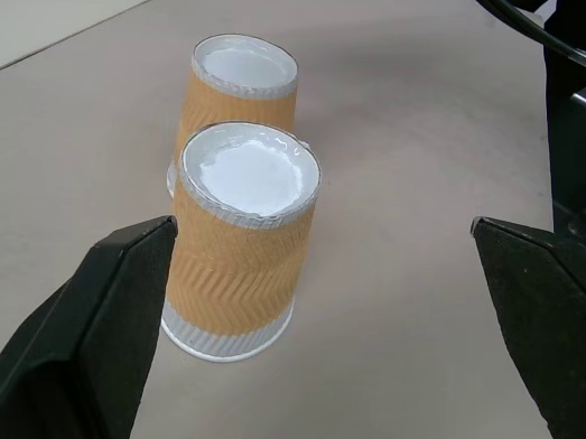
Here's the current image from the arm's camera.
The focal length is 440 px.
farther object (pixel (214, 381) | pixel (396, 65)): pixel (396, 65)
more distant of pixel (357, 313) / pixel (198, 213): pixel (357, 313)
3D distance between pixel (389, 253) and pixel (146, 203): 14.5cm
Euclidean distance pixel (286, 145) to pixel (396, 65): 30.4cm
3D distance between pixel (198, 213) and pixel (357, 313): 11.6cm
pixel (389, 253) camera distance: 26.6cm
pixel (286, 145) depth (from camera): 17.7cm
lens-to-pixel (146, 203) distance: 25.1cm
